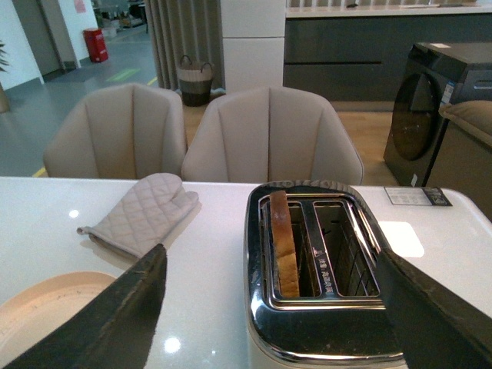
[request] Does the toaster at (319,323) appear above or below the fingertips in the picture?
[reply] below
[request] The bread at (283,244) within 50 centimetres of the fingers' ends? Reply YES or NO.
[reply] YES
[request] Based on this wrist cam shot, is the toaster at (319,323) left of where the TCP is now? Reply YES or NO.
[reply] NO
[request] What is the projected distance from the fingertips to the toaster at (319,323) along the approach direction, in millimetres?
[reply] 86 millimetres
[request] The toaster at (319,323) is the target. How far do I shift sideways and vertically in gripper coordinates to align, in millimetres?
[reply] 52 millimetres right, then 152 millimetres down
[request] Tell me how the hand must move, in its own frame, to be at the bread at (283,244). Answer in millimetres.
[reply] 29 millimetres right, then 132 millimetres down, then 160 millimetres forward
